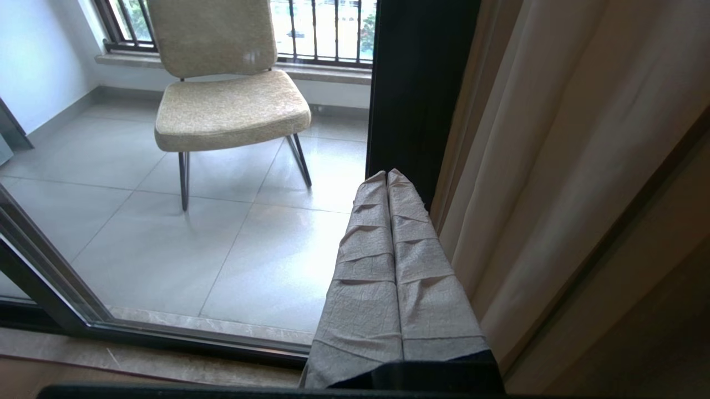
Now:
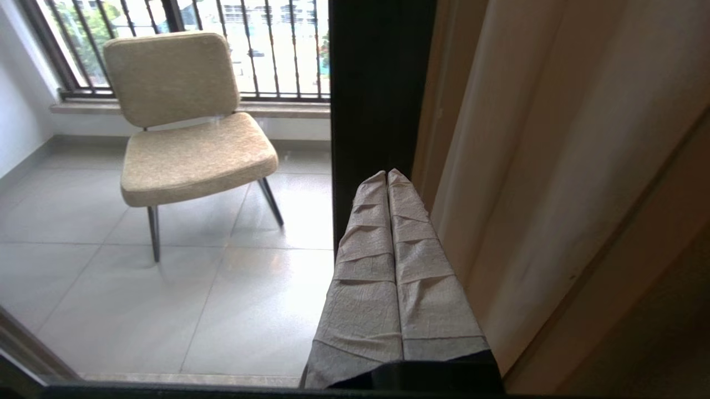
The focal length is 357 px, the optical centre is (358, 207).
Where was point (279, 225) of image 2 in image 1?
[307, 186]
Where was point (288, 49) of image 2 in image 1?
[330, 10]
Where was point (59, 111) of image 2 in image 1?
[104, 61]
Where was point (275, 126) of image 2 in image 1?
[310, 89]
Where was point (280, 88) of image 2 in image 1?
[318, 51]
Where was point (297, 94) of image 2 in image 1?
[335, 58]
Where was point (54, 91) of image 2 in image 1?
[100, 41]
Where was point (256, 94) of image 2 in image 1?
[294, 55]
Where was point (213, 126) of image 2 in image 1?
[248, 81]
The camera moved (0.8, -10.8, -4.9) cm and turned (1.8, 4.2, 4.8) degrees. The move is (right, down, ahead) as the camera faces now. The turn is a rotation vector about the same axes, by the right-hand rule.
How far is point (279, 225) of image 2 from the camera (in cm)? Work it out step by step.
Same point in image 1: (307, 186)
Lens distortion: small
Corrected for the turn = (307, 186) rotated by (-1.8, -4.2, -4.8) degrees = (279, 203)
Shift in y = 203 - 225 = -22 px
Pixels from centre = 203 - 207 = -4 px
Depth = (focal length * move down - pixels from centre * move ahead) / shift = (357 * (-10.8) - (-4) * (-4.9)) / (-22) = (-3855.6 - 19.6) / (-22) = -3875.2 / (-22) = 176.1 cm
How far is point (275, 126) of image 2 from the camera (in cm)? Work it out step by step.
Same point in image 1: (310, 89)
Lens distortion: small
Corrected for the turn = (310, 89) rotated by (-1.8, -4.2, -4.8) degrees = (274, 105)
Shift in y = 105 - 126 = -21 px
Pixels from centre = 105 - 207 = -102 px
Depth = (focal length * move down - pixels from centre * move ahead) / shift = (357 * (-10.8) - (-102) * (-4.9)) / (-21) = (-3855.6 - 499.8) / (-21) = -4355.4 / (-21) = 207.4 cm
